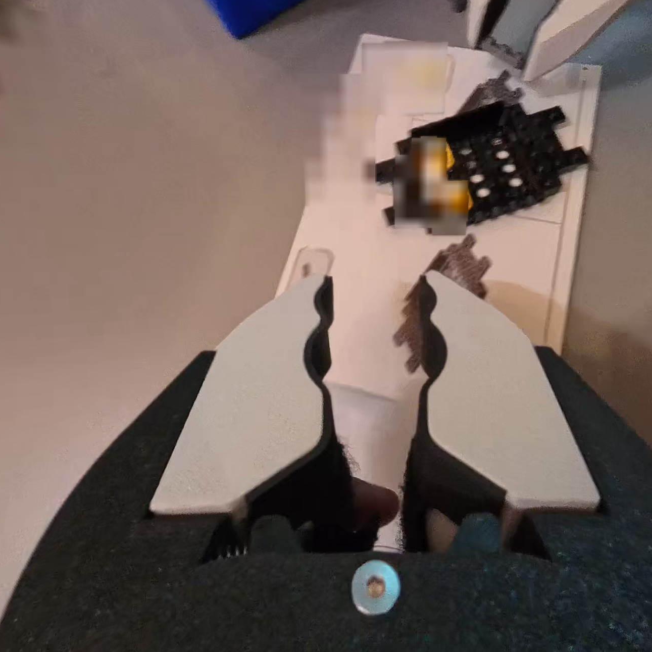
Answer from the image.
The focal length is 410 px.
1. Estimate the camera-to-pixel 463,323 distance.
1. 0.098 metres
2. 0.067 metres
1
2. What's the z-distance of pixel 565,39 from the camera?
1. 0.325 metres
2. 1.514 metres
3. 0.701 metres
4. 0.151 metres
4
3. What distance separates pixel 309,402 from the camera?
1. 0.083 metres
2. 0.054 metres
1
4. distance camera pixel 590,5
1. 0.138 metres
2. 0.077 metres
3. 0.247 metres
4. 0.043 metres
1
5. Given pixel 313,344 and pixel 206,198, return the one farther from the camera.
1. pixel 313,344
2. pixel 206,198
2
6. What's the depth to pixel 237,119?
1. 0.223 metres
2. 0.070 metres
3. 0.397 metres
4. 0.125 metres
1
